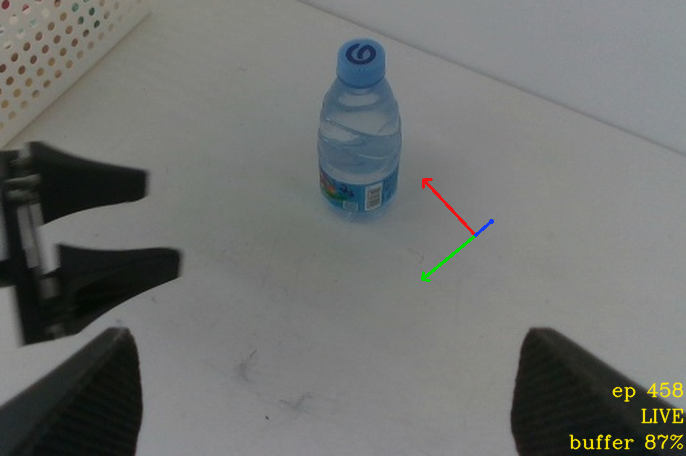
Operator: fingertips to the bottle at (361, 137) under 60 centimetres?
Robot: yes
